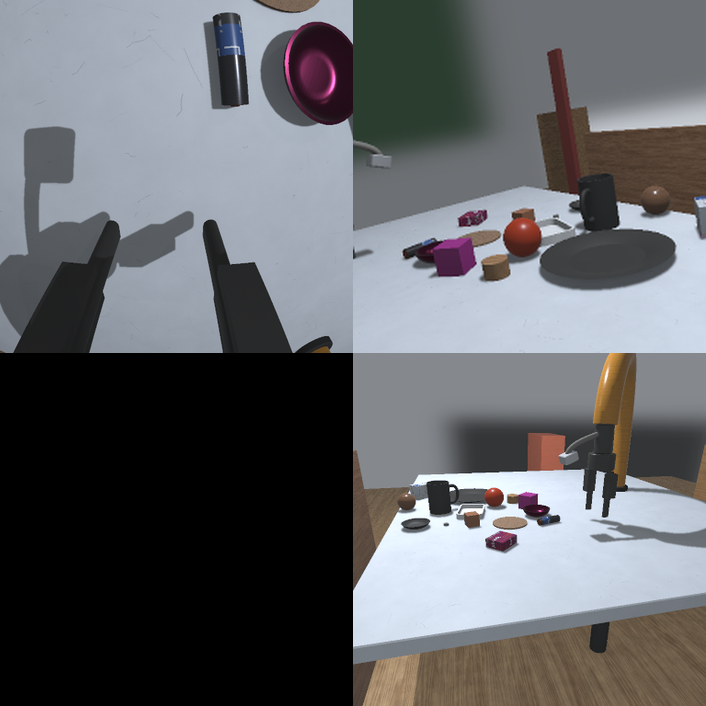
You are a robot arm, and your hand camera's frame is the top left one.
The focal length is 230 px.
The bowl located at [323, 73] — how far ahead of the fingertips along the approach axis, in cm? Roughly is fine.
About 3 cm, forward only.
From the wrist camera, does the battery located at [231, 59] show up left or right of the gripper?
It's right for the battery located at [231, 59].
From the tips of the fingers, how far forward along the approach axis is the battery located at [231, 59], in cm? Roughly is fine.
1 cm more.
